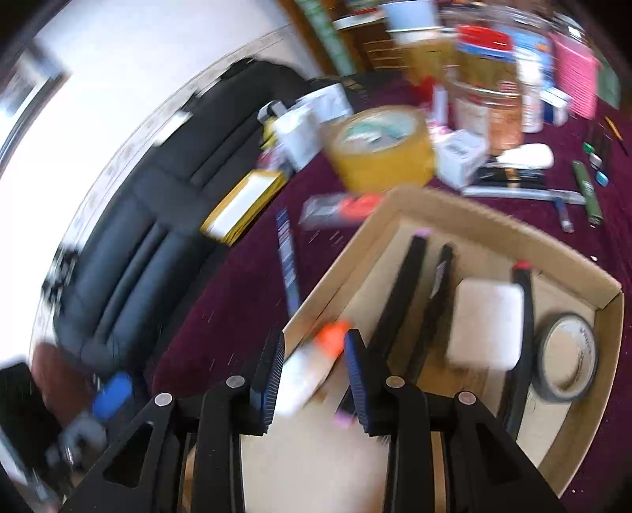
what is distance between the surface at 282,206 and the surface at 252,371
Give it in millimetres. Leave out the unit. 227
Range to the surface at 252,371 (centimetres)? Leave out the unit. 9.1
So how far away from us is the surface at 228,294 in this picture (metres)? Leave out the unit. 0.249
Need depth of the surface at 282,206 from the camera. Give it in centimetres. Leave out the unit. 28.4
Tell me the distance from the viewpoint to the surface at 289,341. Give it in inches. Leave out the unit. 6.2
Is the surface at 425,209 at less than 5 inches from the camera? No
